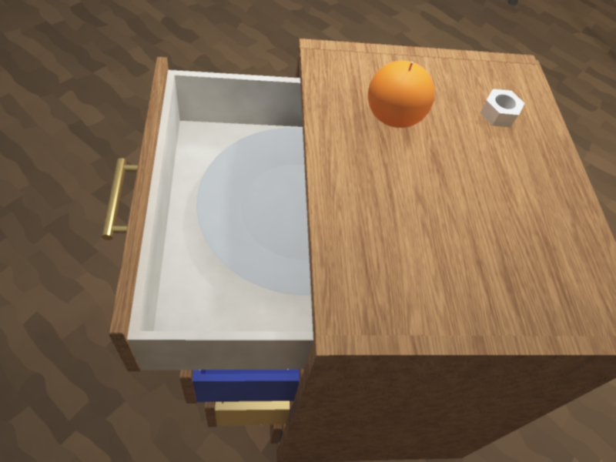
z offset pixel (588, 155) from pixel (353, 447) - 547 mm.
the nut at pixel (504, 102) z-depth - 610 mm.
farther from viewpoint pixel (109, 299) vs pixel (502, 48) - Pixel (502, 48).
